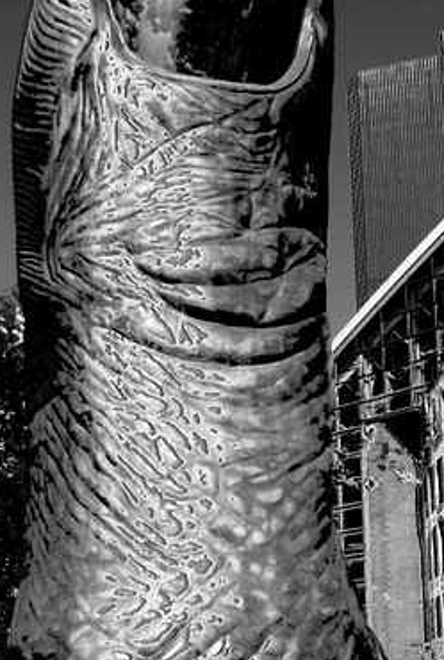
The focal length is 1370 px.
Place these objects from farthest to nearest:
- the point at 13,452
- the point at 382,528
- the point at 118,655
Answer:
the point at 382,528
the point at 13,452
the point at 118,655

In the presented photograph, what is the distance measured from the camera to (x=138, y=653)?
641 centimetres

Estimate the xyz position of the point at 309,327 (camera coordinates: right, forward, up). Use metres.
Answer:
(0.46, 7.20, 0.01)

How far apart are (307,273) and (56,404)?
1.48m

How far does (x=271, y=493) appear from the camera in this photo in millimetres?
6781

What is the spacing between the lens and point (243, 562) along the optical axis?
6.61 metres

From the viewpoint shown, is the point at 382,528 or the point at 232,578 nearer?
the point at 232,578

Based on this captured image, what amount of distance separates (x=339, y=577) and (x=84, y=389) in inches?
62.3

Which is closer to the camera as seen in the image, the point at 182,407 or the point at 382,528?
the point at 182,407

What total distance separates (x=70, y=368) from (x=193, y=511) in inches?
39.4

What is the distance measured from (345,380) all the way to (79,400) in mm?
45299

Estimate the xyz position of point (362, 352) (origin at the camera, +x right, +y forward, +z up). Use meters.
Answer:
(5.41, 52.78, -0.86)

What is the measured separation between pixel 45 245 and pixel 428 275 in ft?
140

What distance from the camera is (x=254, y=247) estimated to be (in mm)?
7062

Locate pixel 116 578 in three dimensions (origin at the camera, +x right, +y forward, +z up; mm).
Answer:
(-499, 6573, -1179)

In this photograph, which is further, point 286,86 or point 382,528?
point 382,528

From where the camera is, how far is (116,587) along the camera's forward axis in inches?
258

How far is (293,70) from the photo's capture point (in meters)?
7.39

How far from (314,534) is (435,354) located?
139ft

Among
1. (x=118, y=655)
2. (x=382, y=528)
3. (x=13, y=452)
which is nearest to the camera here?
(x=118, y=655)

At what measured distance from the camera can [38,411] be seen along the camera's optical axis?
726 cm

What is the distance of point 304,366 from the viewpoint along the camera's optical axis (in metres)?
7.11

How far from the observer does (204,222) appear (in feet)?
22.9
